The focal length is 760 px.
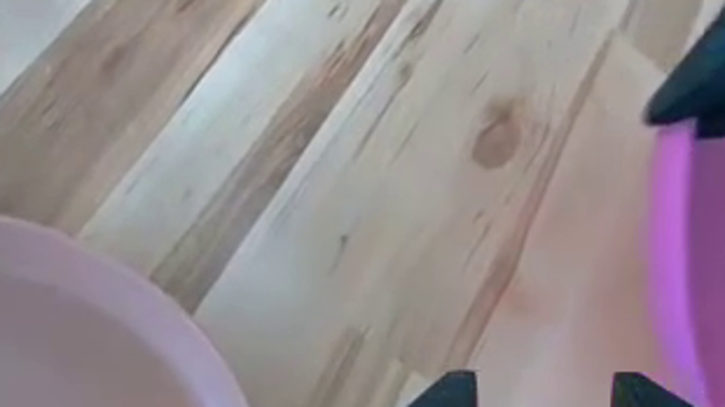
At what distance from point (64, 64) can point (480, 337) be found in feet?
0.59

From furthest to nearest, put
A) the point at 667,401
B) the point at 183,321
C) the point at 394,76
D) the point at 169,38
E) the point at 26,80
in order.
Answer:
the point at 394,76, the point at 169,38, the point at 26,80, the point at 183,321, the point at 667,401

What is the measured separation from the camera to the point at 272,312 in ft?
0.91

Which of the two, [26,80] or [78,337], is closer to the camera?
[78,337]

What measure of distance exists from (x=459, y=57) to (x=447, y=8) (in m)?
0.02

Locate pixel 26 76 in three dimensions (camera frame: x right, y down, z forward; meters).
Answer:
(-0.109, -0.041, 0.275)

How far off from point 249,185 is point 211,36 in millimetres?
59

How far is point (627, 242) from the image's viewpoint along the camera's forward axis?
345 millimetres

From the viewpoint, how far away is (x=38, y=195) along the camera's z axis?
0.868 feet

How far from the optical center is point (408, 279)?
11.81 inches

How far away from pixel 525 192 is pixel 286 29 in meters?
0.12

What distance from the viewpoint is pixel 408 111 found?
0.32 metres

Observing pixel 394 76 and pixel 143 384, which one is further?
pixel 394 76

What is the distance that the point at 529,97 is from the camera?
348mm

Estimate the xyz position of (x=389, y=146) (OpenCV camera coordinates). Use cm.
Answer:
(1.2, -2.3, 31.5)

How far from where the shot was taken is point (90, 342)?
25.5 cm

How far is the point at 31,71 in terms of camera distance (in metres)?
0.28

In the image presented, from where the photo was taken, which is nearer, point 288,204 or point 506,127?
point 288,204

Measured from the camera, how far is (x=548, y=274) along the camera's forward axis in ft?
1.06

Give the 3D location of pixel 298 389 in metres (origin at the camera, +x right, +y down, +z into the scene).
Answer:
(-0.022, 0.067, 0.272)

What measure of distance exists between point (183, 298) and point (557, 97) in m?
0.19

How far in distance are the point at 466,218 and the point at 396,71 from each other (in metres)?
0.07

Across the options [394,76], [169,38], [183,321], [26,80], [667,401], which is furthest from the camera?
[394,76]
